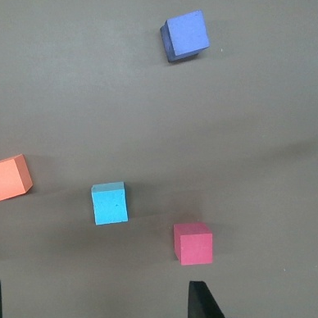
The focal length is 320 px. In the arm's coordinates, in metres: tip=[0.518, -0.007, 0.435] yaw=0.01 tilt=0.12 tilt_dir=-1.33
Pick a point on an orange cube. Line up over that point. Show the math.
Orange cube: pixel (5, 177)
Spot straight below the gripper: (104, 153)
Gap right in the picture ≈ -0.168 m
Gap up in the picture ≈ -0.027 m
Picture right, in the arm's axes = (cos(yaw), sin(yaw)) = (cos(0.01), sin(0.01)) = (1.000, 0.010)
Picture up, in the arm's axes = (-sin(yaw), cos(yaw)) = (-0.010, 1.000)
Move = gap right × picture right + gap up × picture up = -0.168 × (1.000, 0.010) + (-0.027) × (-0.010, 1.000) = (-0.168, -0.029) m
Target = tip + move = (0.518, -0.007) + (-0.168, -0.029) = (0.350, -0.036) m
Distance to move = √((-0.168)² + (-0.029)²) = 0.170 m
Lined up to begin with (within 0.02 m)? 0.170 ≥ 0.02, so no
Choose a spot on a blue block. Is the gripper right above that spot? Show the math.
Blue block: pixel (109, 202)
Spot straight below the gripper: (104, 153)
Gap right in the picture ≈ 0.007 m
Gap up in the picture ≈ -0.075 m
Picture right, in the arm's axes = (cos(yaw), sin(yaw)) = (cos(0.01), sin(0.01)) = (1.000, 0.010)
Picture up, in the arm's axes = (-sin(yaw), cos(yaw)) = (-0.010, 1.000)
Move = gap right × picture right + gap up × picture up = 0.007 × (1.000, 0.010) + (-0.075) × (-0.010, 1.000) = (0.008, -0.075) m
Target = tip + move = (0.518, -0.007) + (0.008, -0.075) = (0.526, -0.082) m
Distance to move = √(0.008² + (-0.075)²) = 0.075 m
Lined up (within 0.02 m)? 0.075 ≥ 0.02, so no
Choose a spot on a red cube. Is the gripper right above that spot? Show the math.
Red cube: pixel (193, 242)
Spot straight below the gripper: (104, 153)
Gap right in the picture ≈ 0.157 m
Gap up in the picture ≈ -0.156 m
Picture right, in the arm's axes = (cos(yaw), sin(yaw)) = (cos(0.01), sin(0.01)) = (1.000, 0.010)
Picture up, in the arm's axes = (-sin(yaw), cos(yaw)) = (-0.010, 1.000)
Move = gap right × picture right + gap up × picture up = 0.157 × (1.000, 0.010) + (-0.156) × (-0.010, 1.000) = (0.159, -0.154) m
Target = tip + move = (0.518, -0.007) + (0.159, -0.154) = (0.677, -0.161) m
Distance to move = √(0.159² + (-0.154)²) = 0.221 m
Lined up (within 0.02 m)? 0.221 ≥ 0.02, so no
